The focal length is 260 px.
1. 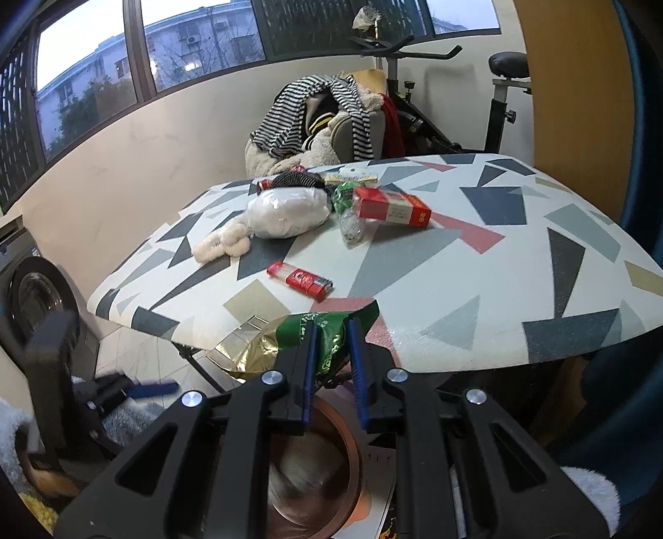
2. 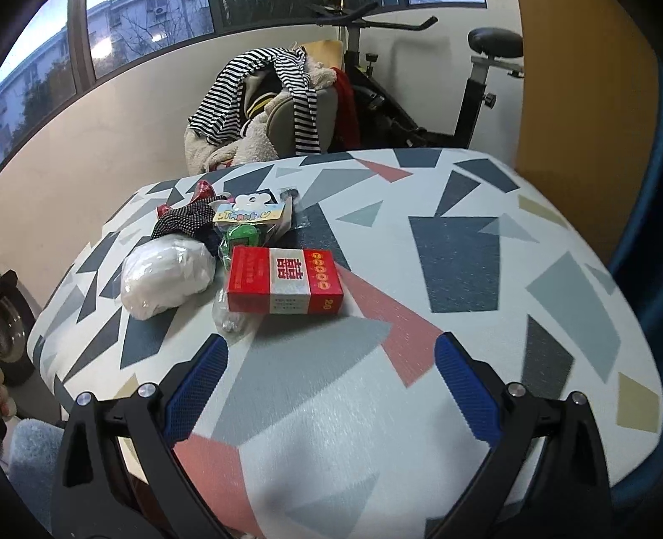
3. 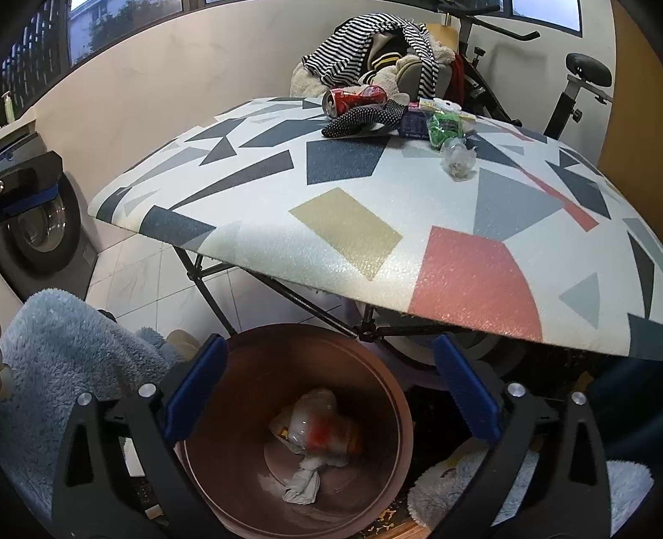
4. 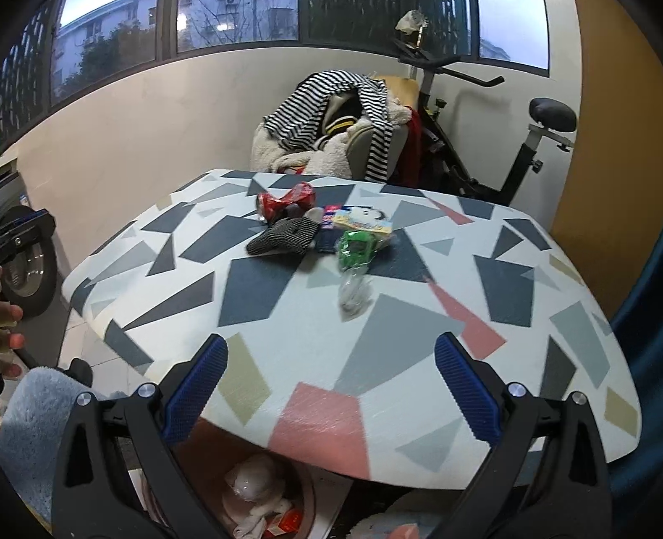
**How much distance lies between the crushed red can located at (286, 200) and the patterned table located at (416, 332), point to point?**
Approx. 29cm.

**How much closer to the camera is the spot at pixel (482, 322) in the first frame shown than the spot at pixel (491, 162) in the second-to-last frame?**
8cm.

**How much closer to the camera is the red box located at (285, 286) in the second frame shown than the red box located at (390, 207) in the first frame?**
9cm.

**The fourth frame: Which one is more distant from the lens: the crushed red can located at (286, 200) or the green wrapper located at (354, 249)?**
The crushed red can.

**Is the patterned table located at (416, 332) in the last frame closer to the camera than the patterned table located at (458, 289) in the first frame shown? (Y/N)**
N.

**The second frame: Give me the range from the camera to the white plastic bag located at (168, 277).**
Approx. 21cm.

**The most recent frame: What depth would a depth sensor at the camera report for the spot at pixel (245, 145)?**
Approx. 109cm.

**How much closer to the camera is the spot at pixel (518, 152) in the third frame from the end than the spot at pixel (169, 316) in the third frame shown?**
35cm.

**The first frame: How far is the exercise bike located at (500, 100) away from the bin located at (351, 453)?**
Approx. 111cm.

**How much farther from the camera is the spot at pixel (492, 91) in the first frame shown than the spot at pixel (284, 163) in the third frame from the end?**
33cm.

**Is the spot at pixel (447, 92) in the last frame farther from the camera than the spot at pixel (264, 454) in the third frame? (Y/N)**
Y.

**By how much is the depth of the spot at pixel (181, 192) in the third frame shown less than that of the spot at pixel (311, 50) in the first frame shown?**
96cm.

